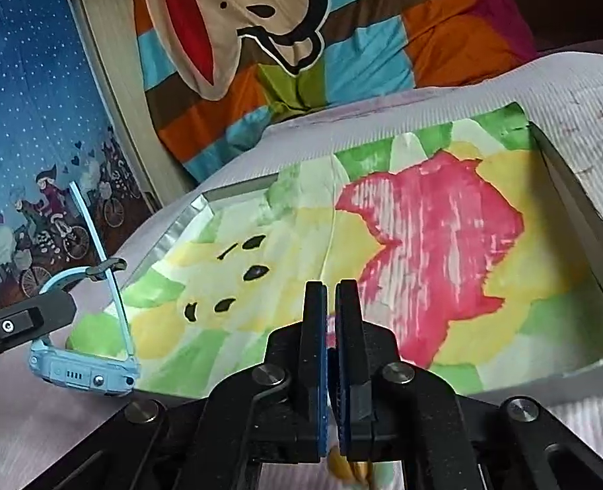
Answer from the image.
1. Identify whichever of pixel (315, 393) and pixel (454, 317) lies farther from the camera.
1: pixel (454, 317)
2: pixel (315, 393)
1: pixel (454, 317)
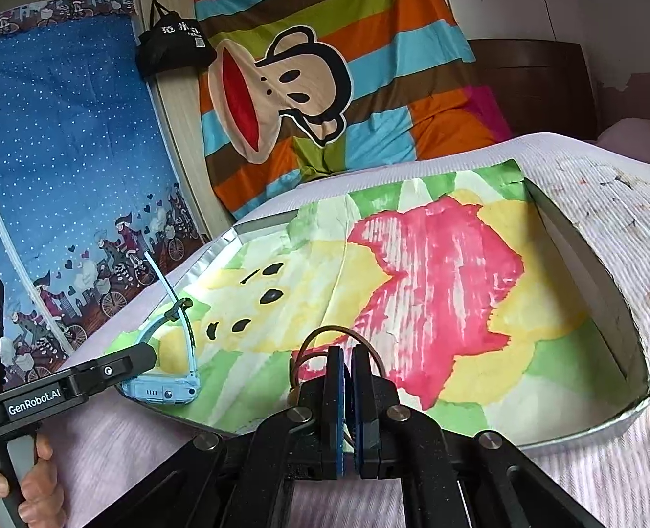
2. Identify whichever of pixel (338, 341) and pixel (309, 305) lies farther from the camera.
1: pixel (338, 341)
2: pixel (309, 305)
2: pixel (309, 305)
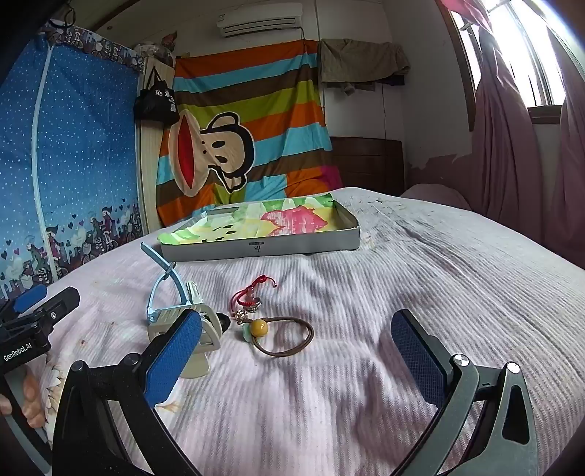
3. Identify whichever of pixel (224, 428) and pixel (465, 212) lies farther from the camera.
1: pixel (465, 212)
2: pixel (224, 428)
1: pixel (465, 212)
